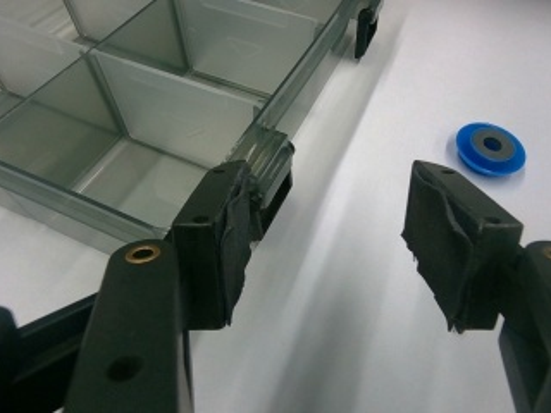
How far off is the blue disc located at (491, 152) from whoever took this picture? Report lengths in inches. 6.0
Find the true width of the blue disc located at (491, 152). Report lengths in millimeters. 27
